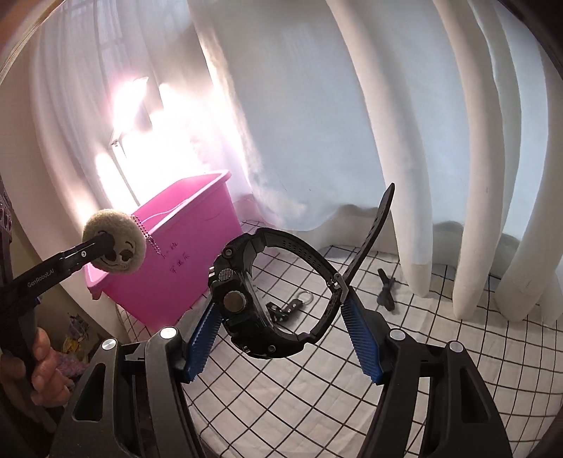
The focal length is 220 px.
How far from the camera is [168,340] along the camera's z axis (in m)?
0.07

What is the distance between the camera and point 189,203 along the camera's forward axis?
34.2 cm

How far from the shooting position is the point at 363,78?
0.533ft

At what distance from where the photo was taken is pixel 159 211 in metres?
0.51

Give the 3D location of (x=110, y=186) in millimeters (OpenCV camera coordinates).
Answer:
(-530, -164, 494)

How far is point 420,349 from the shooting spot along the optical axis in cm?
6.1

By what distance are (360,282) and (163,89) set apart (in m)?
0.58

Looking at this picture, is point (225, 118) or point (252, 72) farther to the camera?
point (225, 118)

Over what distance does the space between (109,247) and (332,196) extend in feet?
1.13

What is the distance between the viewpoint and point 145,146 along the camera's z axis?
556mm

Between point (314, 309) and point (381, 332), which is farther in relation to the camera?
point (314, 309)

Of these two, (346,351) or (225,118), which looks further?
(225,118)

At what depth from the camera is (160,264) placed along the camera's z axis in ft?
1.08

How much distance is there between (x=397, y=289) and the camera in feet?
1.01

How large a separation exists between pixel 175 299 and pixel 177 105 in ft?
1.36

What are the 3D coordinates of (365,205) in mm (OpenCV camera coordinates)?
(145, -62, 357)

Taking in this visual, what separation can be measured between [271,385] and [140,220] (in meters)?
0.49
